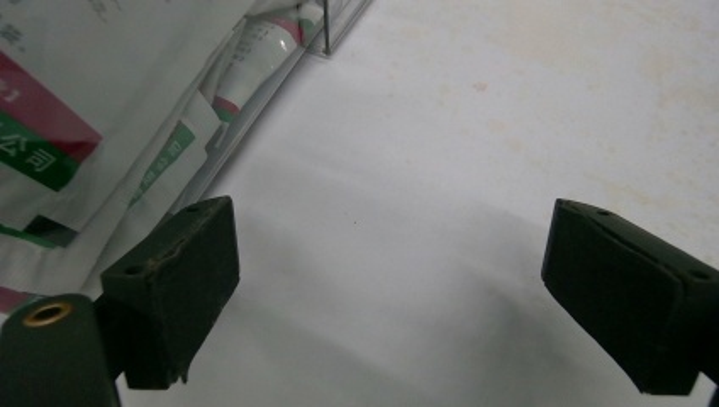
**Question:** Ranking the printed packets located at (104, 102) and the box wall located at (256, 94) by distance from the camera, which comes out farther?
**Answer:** The box wall

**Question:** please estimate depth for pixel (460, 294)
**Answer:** Roughly 0.112m

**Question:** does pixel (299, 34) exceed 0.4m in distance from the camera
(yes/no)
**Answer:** No

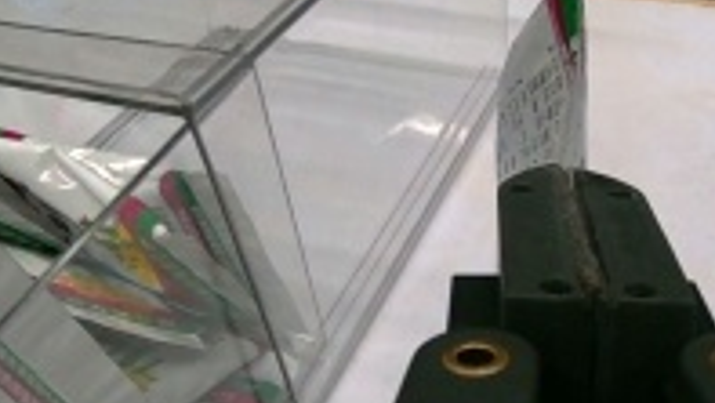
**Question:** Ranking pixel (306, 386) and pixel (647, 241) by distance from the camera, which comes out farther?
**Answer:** Pixel (306, 386)

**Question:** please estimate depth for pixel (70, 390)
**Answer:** Roughly 0.152m

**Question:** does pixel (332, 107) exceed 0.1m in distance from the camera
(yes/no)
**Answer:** Yes

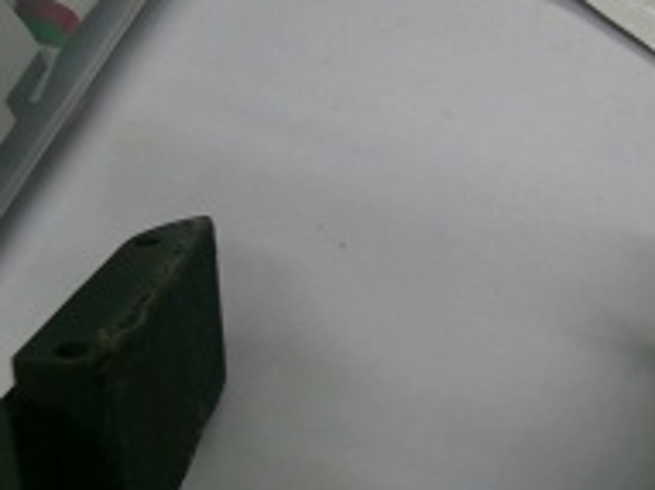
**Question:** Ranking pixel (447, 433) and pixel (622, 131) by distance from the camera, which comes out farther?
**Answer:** Pixel (622, 131)

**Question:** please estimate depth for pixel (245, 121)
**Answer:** Roughly 0.129m

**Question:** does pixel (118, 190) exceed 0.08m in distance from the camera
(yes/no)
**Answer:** Yes

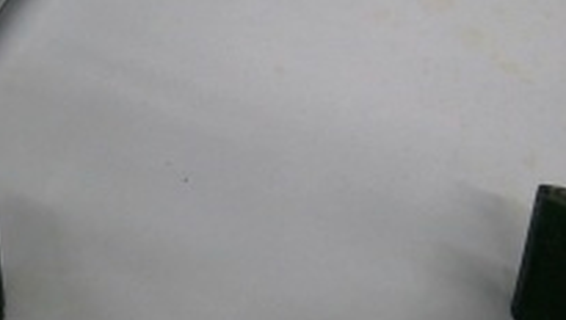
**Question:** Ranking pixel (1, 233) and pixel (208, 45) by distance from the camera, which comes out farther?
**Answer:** Pixel (208, 45)

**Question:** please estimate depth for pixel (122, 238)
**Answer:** Roughly 0.103m

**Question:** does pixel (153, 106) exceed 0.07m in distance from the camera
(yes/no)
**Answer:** Yes

